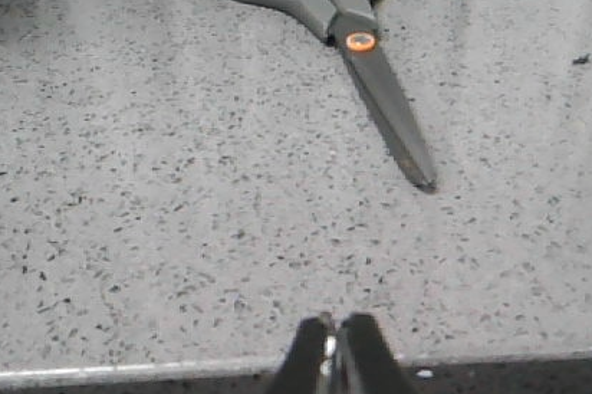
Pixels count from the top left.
To touch the scissors seen at x=329, y=2, the robot must shift its gripper 0.0 inches to the left, 1.4 inches up and 7.9 inches forward.
